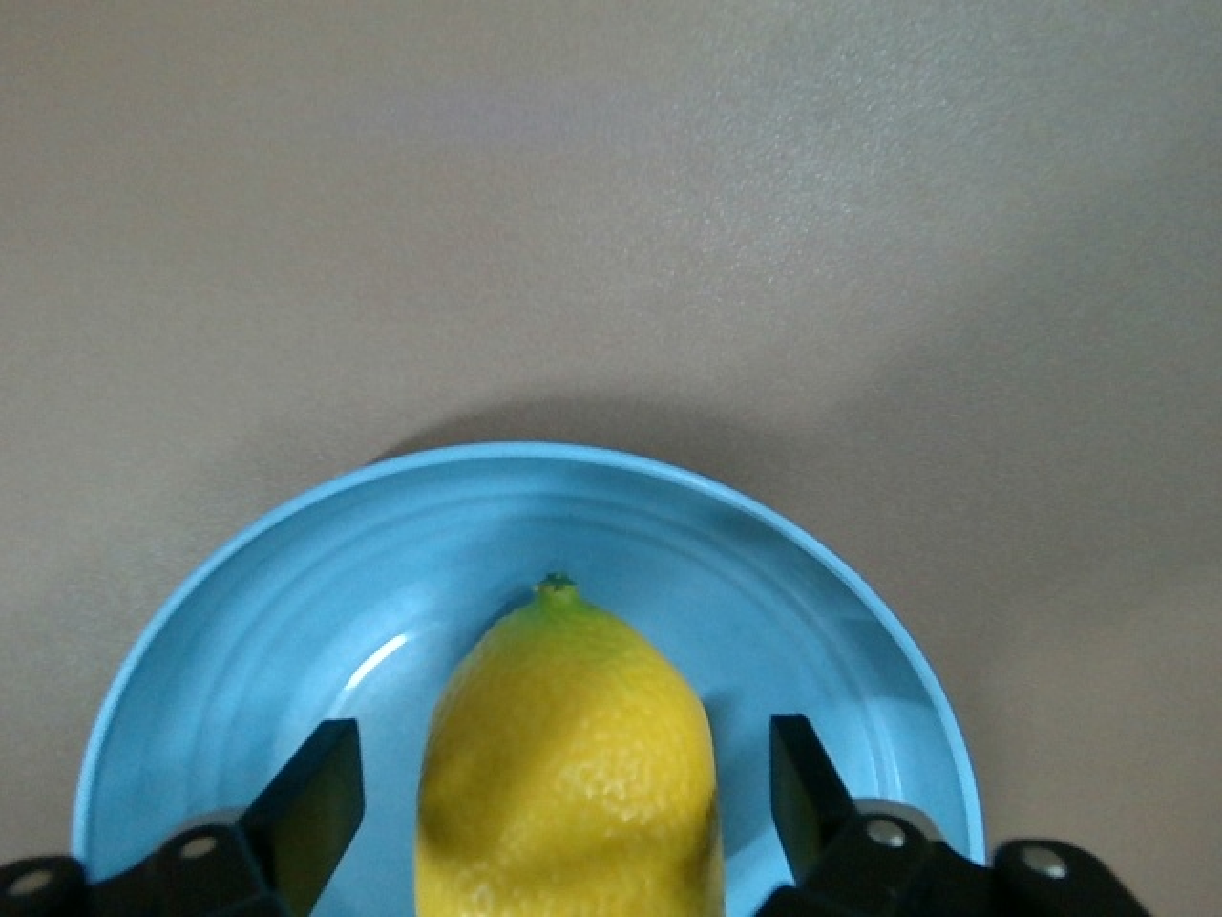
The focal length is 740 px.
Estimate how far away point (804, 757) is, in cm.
13.1
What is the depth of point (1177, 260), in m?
0.166
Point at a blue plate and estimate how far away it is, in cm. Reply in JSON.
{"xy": [340, 610], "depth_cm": 16.8}
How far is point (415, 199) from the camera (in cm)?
16.8
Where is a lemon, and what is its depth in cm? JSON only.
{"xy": [569, 782], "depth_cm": 12.1}
